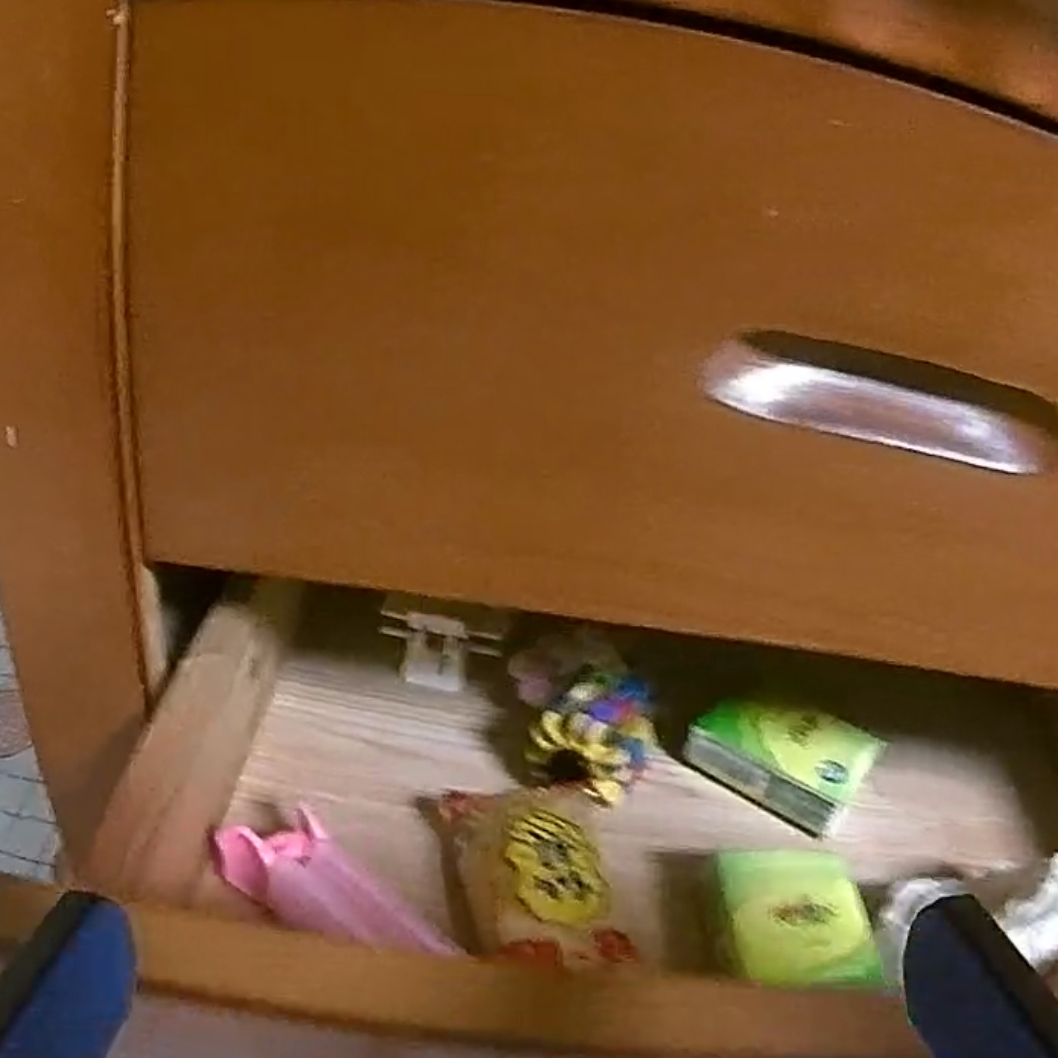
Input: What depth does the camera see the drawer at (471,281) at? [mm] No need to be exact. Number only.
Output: 194
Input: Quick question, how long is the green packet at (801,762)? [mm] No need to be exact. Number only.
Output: 62
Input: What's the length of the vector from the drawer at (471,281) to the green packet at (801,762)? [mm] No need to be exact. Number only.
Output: 214
